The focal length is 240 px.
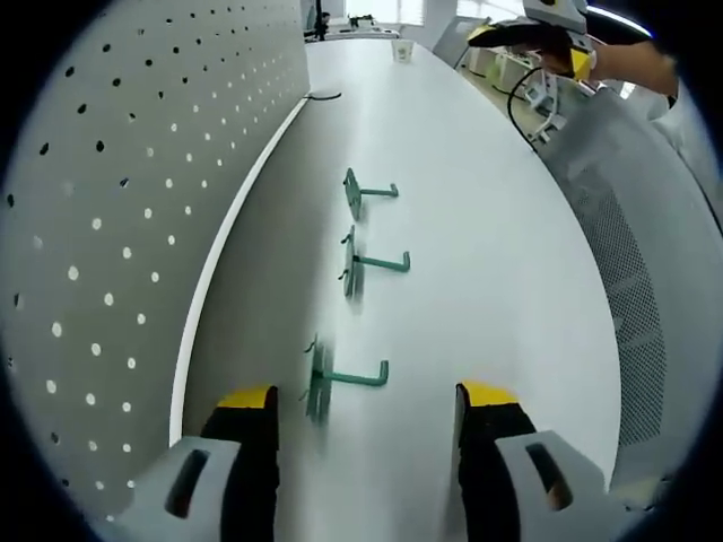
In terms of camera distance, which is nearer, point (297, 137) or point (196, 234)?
point (196, 234)

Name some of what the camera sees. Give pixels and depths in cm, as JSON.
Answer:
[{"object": "white table", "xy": [486, 226], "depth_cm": 17.6}]

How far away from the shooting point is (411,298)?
0.481 feet

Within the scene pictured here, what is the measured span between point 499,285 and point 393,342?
0.087 metres

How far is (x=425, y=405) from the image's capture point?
0.116m

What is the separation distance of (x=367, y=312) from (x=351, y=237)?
4.8 centimetres

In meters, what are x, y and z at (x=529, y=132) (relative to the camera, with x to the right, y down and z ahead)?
(1.632, -1.430, 1.629)

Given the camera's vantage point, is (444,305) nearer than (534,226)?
Yes

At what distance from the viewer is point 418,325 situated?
138mm

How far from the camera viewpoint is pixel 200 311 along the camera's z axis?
0.141 meters

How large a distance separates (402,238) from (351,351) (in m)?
0.086

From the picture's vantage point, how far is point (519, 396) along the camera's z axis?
11.3 cm

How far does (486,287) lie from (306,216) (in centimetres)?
14.4

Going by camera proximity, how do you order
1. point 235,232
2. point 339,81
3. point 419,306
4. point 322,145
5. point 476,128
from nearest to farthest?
point 419,306 < point 235,232 < point 322,145 < point 476,128 < point 339,81

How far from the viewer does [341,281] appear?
15.3cm

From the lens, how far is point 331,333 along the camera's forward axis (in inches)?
5.38

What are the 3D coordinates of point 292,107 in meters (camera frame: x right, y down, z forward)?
(-0.104, -0.240, 0.266)

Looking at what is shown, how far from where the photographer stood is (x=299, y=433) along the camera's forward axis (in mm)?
108
